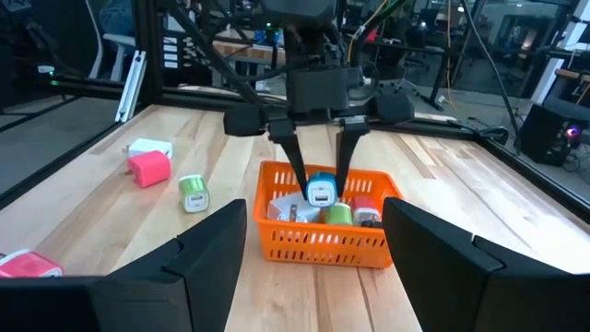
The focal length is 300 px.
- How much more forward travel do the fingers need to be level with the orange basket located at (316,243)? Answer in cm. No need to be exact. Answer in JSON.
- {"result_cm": 14}
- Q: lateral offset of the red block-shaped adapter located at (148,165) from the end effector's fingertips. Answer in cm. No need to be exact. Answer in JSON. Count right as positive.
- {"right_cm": -19}
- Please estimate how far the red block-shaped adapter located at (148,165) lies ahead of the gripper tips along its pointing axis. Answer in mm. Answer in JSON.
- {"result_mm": 243}
